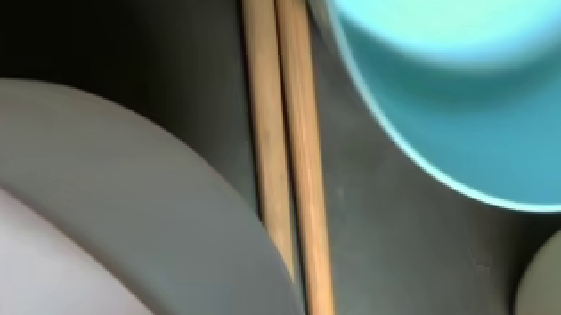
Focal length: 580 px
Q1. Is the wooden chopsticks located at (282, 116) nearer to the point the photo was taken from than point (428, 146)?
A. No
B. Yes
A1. A

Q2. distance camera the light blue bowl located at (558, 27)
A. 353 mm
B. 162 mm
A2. B

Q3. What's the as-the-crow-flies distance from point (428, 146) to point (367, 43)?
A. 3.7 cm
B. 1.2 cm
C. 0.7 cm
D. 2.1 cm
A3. A

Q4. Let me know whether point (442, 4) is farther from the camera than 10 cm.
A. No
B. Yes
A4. B

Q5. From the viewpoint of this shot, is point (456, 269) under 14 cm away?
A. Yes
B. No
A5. B

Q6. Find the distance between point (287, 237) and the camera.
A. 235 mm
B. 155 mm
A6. B

